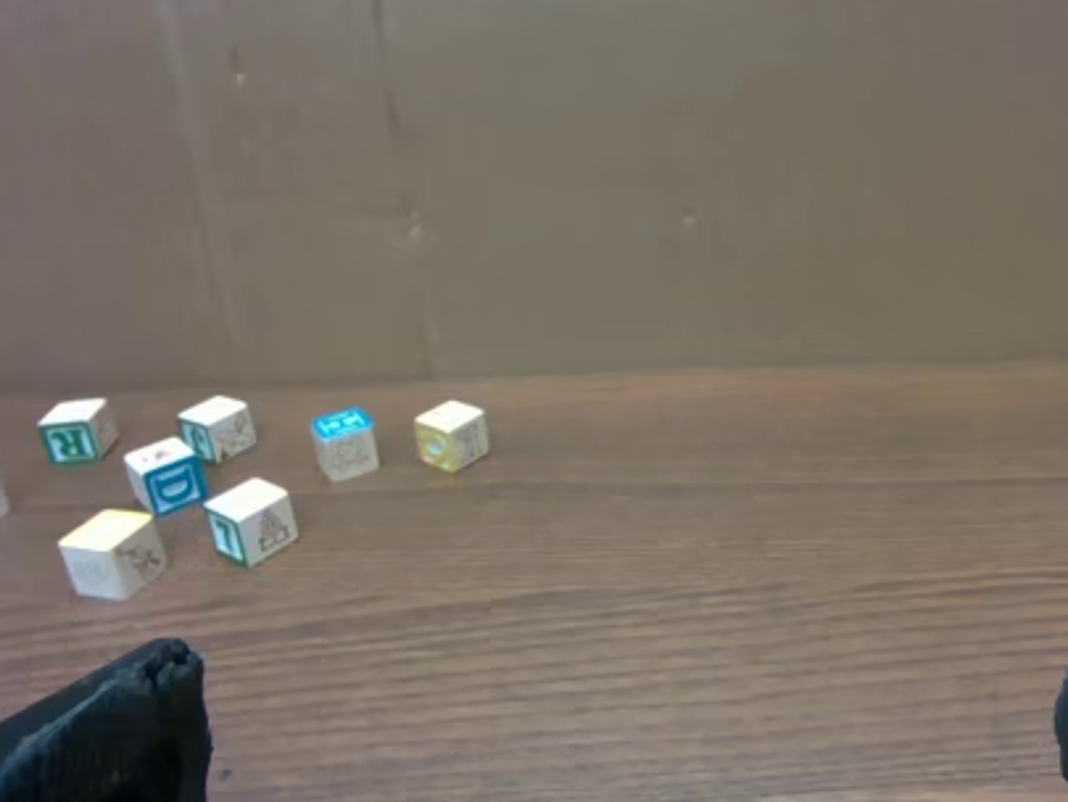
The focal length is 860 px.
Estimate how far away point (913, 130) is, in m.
0.57
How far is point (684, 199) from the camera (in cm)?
58.4
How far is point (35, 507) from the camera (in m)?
0.50
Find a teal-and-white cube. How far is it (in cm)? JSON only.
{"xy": [164, 468], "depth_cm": 47.9}
